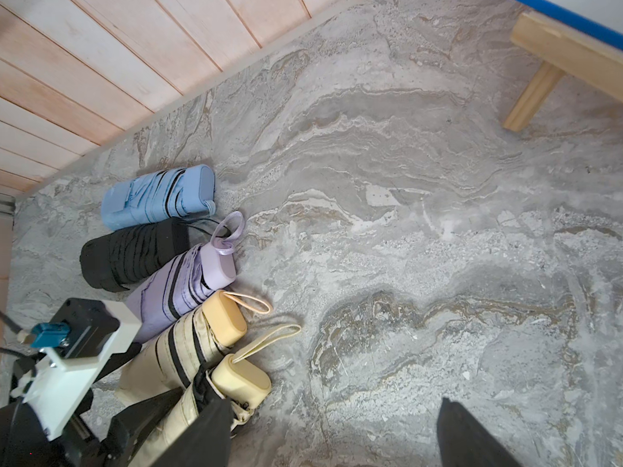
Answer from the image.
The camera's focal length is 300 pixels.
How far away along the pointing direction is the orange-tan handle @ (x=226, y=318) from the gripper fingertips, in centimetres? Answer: 17.8 centimetres.
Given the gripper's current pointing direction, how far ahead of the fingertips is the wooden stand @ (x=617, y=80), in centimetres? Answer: 11.9 centimetres.
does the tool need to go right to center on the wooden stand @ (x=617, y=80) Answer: Yes.
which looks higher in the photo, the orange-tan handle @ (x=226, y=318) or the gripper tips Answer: The orange-tan handle @ (x=226, y=318).
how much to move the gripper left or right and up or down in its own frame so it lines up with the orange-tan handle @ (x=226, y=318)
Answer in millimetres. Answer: Left by 116 millimetres and down by 107 millimetres.
